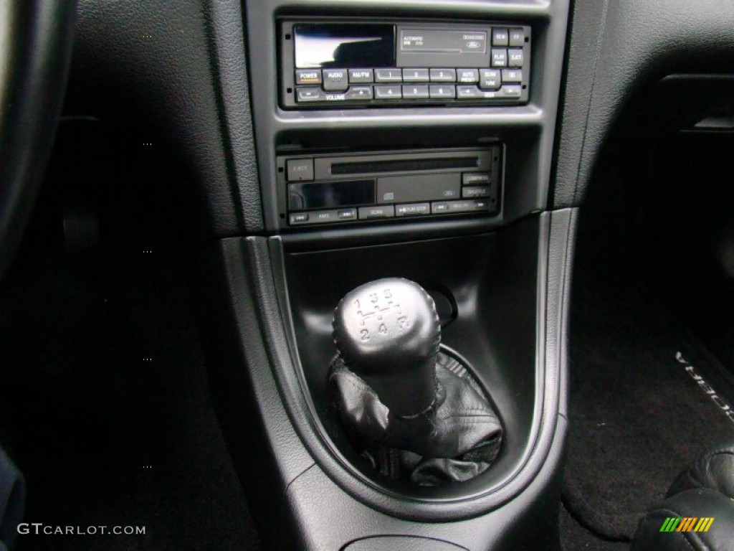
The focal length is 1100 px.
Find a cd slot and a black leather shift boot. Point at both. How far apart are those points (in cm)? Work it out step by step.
Cd slot: at (403, 165), depth ≈ 86.7 cm
Black leather shift boot: at (423, 433), depth ≈ 78.7 cm
Difference in the image plane ≈ 20.1 cm
Depth difference = 86.7 - 78.7 = 8.0 cm
Straight-line distance = sqrt(difference in the image plane^2 + depth difference^2) = sqrt(20.1^2 + 8.0^2) = 21.6 cm
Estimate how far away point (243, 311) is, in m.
0.817
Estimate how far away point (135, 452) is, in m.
1.079
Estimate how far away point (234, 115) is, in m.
0.790
